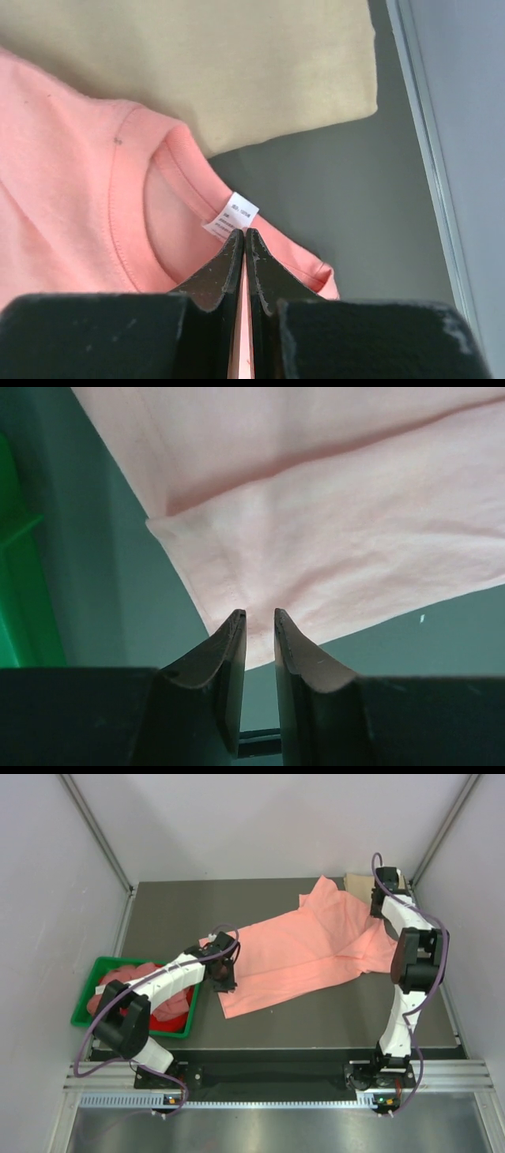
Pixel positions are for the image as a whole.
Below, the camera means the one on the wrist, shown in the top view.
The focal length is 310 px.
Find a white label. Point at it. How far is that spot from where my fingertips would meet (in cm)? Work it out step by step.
Where the fingertips would meet: at (244, 234), depth ≈ 14.9 cm
White label: at (231, 215), depth ≈ 19.5 cm
Forward = object depth - fingertip depth = 19.5 - 14.9 = 4.6 cm
Right of the fingertips ≈ -1.0 cm
Down from the fingertips ≈ -0.5 cm
Total distance = √(forward² + right² + down²) = √(4.6² + (-1.0)² + (-0.5)²) = 4.7 cm
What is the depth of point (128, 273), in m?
0.189
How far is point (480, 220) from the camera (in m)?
0.288
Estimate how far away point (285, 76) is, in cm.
17.2
